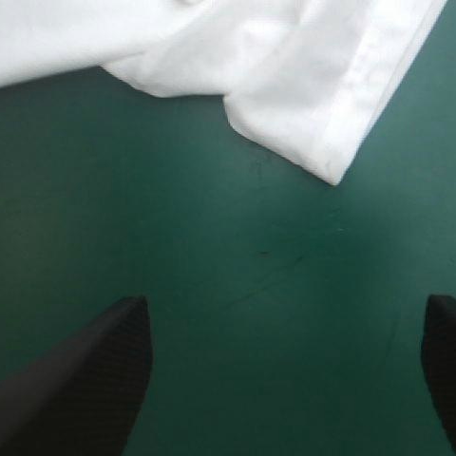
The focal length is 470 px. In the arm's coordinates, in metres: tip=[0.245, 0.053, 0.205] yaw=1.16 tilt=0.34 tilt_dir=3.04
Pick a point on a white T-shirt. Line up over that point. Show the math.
White T-shirt: pixel (308, 71)
Spot straight below the gripper: (305, 257)
Offset right in the picture: about 0.000 m
Offset up in the picture: about 0.096 m
Picture right, in the arm's axes = (cos(yaw), sin(yaw)) = (cos(1.16), sin(1.16)) = (0.399, 0.917)
Picture up, in the arm's axes = (-sin(yaw), cos(yaw)) = (-0.917, 0.399)
Move = offset right * picture right + offset up * picture up = 0.000 * (0.399, 0.917) + 0.096 * (-0.917, 0.399) = (-0.088, 0.038) m
Goal = tip + move = (0.245, 0.053) + (-0.088, 0.038) = (0.157, 0.091) m
Distance to move = sqrt((-0.088)^2 + 0.038^2) = 0.096 m
Lined up before the move (within 0.02 m)? 0.096 >= 0.02, so no
